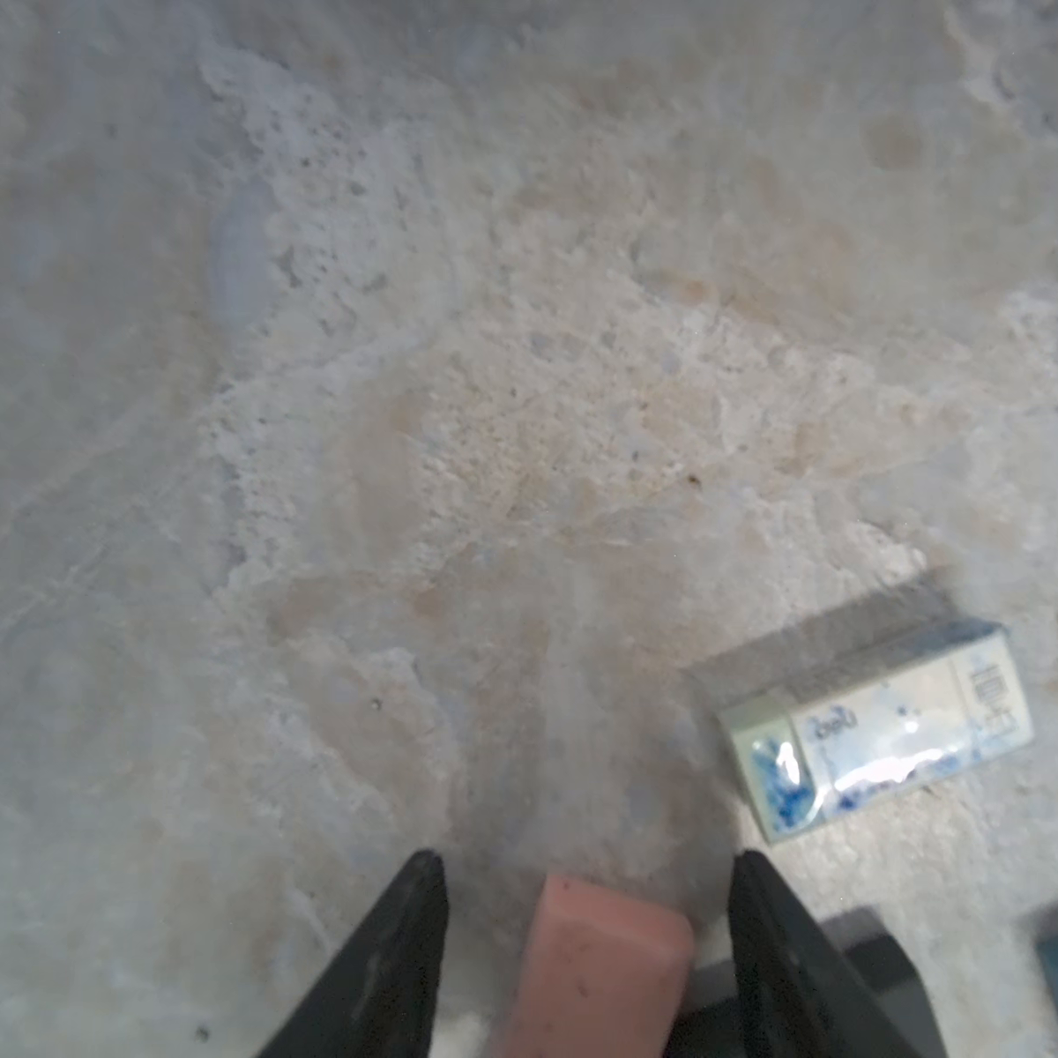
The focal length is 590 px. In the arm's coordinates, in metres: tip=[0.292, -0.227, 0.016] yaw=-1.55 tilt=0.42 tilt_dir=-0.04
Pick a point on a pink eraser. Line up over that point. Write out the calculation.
Pink eraser: pixel (606, 964)
Where the gripper would land: (592, 873)
Gap right in the picture ≈ 0.002 m
Gap up in the picture ≈ -0.009 m
Picture right, in the arm's axes = (cos(yaw), sin(yaw)) = (cos(-1.55), sin(-1.55)) = (0.021, -1.000)
Picture up, in the arm's axes = (-sin(yaw), cos(yaw)) = (1.000, 0.021)
Move = gap right · picture right + gap up · picture up = 0.002 · (0.021, -1.000) + (-0.009) · (1.000, 0.021) = (-0.009, -0.002) m
Target = tip + move = (0.292, -0.227) + (-0.009, -0.002) = (0.283, -0.229) m
Distance to move = √((-0.009)² + (-0.002)²) = 0.009 m
Lined up before moving (within 0.02 m)? 0.009 < 0.02, so yes
